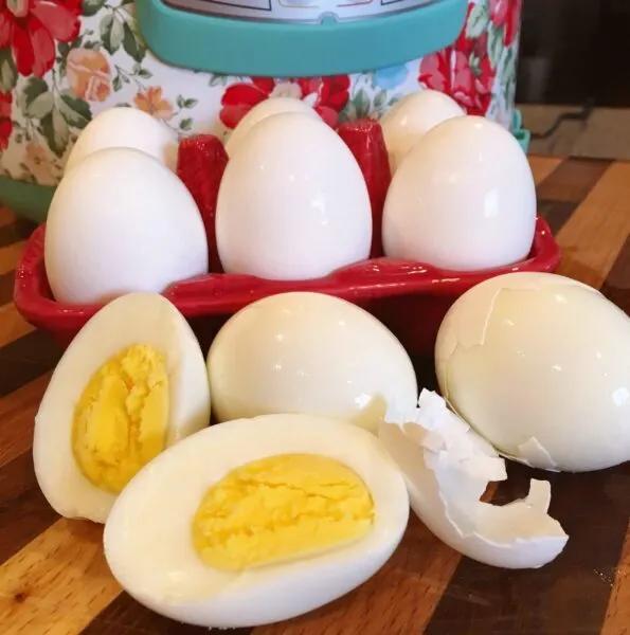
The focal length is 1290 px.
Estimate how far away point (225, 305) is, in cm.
31.4
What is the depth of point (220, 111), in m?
0.392
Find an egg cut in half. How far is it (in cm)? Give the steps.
Position in the image: (256, 521)
Endpoints: (106, 557), (405, 485)
Apparent size = sqrt((405 - 106)^2 + (557 - 485)^2) = 308 px
True size ≈ 6.2 cm
Distance = focal length * true size / apparent size = 1290 * 6.2 / 308 = 26.0 cm
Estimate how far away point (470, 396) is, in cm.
29.5
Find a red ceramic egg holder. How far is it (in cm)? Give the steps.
Position in the image: (353, 283)
Endpoints: (14, 300), (556, 257)
Apparent size = sqrt((556 - 14)^2 + (300 - 257)^2) = 544 px
True size ≈ 13.6 cm
Distance = focal length * true size / apparent size = 1290 * 13.6 / 544 = 32.2 cm
